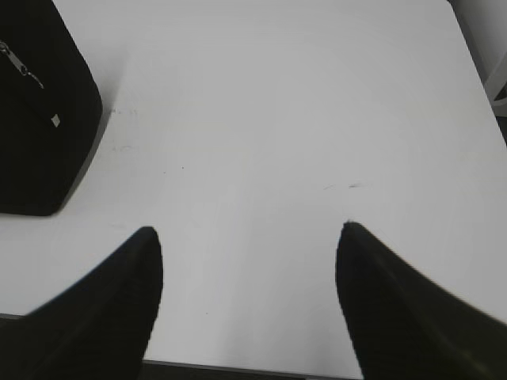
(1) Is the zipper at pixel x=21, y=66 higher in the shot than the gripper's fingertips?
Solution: yes
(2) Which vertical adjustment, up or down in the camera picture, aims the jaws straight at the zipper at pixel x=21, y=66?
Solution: up
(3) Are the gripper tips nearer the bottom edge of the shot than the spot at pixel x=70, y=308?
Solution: no
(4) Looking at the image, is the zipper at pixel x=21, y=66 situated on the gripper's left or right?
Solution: left
